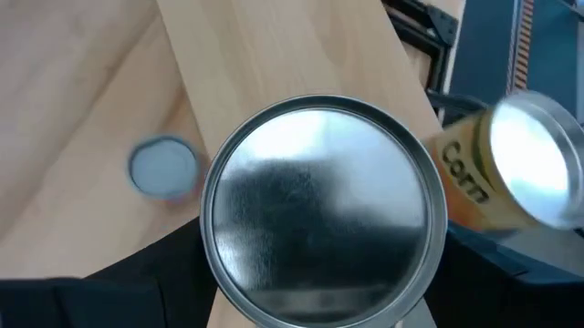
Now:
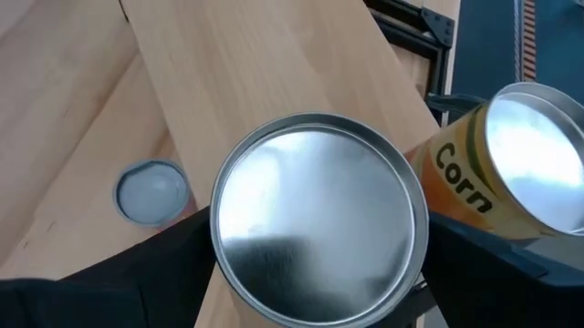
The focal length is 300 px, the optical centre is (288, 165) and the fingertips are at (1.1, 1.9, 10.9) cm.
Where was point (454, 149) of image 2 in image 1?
[460, 148]
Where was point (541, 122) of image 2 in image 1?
[538, 130]
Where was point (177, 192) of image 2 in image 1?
[186, 168]
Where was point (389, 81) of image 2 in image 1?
[397, 76]
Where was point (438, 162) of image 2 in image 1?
[444, 157]
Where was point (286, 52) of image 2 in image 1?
[304, 40]
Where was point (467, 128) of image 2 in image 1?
[473, 131]
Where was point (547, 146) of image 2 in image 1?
[539, 151]
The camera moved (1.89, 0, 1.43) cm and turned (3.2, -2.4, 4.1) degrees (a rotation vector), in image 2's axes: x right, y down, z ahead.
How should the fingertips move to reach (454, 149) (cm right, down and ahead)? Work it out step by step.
In image 1: (460, 148)
Lens distortion: small
Corrected for the turn = (460, 148) rotated by (-3.2, 2.4, -4.1) degrees = (475, 152)
Parallax in x = 475 - 454 = 21 px
Pixels from centre = 475 - 288 = 187 px
Depth = (focal length · move right - pixels from centre · move ahead) / parallax = (300 · 1.89 - 187 · 1.43) / 21 = (567 - 267.41) / 21 = 299.59 / 21 = 14.3 cm
Right of the camera = (x - centre x) · depth / focal length = (454 - 288) · 14.3 / 300 = 7.9 cm
Down from the camera = (y - centre y) · depth / focal length = (149 - 165) · 14.3 / 300 = -0.8 cm
From the fingertips = (right, down, depth) - fingertips = (7.9, -0.8, 14.3) - (1.1, 1.9, 10.9) = (6.8, -2.7, 3.4) cm
Between the fingers? no
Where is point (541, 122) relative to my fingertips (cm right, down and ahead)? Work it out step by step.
In image 1: (538, 130)
Lens distortion: small, but there's too little parallax to triangulate reliably
Depth by eye ≈ 13.0 cm
Right of the camera = (x - centre x) · depth / focal length = (541 - 288) · 13.0 / 300 = 11.0 cm
Down from the camera = (y - centre y) · depth / focal length = (122 - 165) · 13.0 / 300 = -1.9 cm
From the fingertips = (right, down, depth) - fingertips = (11.0, -1.9, 13.0) - (1.1, 1.9, 10.9) = (9.9, -3.8, 2.1) cm
Between the fingers? no
